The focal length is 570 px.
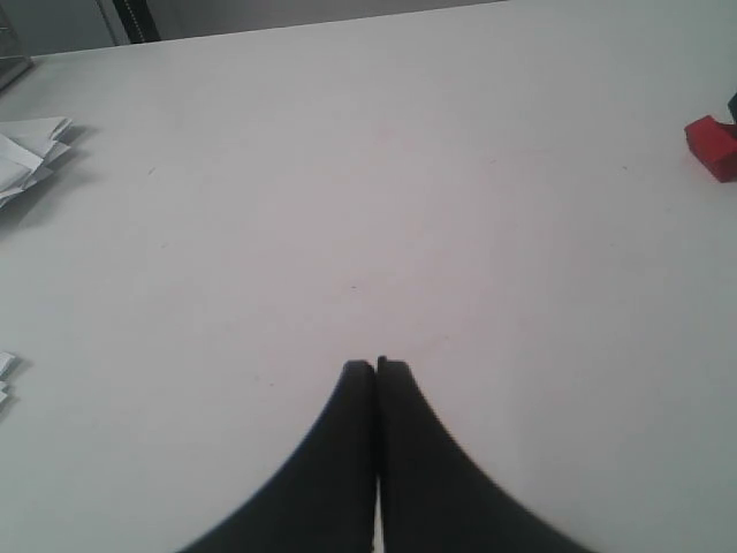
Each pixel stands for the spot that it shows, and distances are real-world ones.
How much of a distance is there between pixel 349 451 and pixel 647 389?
0.815ft

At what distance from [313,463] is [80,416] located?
0.282 metres

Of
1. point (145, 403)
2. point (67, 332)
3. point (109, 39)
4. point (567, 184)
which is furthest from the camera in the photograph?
point (109, 39)

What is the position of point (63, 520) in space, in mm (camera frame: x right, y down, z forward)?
(-141, 125, 266)

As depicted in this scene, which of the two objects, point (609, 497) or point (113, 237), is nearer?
point (609, 497)

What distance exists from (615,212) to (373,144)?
210 mm

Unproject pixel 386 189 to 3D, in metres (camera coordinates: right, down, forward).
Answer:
(0.016, -0.048, 0.446)

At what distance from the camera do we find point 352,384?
4.12 inches

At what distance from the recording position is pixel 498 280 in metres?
0.353

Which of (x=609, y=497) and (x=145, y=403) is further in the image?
(x=145, y=403)

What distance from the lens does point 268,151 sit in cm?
51.7

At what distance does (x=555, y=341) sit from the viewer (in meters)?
0.311

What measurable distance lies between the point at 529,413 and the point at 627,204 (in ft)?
0.624

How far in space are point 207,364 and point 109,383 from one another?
56mm

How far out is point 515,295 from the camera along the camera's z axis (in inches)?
13.43

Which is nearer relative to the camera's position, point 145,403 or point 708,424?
point 708,424

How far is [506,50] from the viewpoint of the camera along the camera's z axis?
0.628m

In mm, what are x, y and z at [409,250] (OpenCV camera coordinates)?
(29, 0, 385)

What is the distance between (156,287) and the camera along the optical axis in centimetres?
38.7

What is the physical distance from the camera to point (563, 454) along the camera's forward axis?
262mm

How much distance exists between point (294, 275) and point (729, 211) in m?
0.291

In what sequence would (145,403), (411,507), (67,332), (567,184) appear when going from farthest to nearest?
(567,184) > (67,332) > (145,403) > (411,507)

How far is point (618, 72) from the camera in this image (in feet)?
1.815
